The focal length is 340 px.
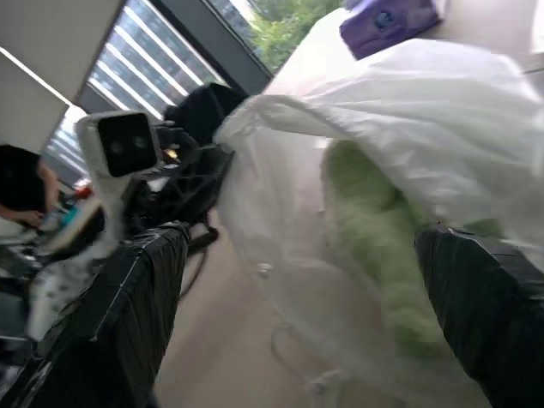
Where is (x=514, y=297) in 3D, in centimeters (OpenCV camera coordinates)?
(4.5, 1.7, 6.3)

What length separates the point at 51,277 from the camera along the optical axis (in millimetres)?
276

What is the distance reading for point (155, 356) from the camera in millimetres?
73

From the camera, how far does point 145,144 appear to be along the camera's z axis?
20.9 cm

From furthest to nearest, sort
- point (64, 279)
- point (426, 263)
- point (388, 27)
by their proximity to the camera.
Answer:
point (388, 27) > point (64, 279) > point (426, 263)

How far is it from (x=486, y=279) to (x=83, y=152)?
0.210m

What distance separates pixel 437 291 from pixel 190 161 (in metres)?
0.166

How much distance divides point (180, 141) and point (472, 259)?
187 mm

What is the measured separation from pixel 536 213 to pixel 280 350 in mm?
179

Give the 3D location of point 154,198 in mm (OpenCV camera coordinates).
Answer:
(-75, -3, 213)

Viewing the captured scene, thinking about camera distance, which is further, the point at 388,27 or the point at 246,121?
the point at 388,27

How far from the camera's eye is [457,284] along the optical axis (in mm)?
79

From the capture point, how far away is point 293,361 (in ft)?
0.750

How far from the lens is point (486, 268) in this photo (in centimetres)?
7.0

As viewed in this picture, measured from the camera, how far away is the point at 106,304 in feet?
0.194

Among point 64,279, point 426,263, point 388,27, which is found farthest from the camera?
point 388,27

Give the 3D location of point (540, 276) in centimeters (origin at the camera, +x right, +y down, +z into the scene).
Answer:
(5.1, 1.4, 6.4)

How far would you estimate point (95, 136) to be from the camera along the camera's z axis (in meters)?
0.194

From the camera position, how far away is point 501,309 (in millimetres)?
65

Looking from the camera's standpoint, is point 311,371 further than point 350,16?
No

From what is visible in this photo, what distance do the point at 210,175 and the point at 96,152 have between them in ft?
0.222

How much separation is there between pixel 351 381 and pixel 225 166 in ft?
0.478

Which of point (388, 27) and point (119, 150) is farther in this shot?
point (388, 27)
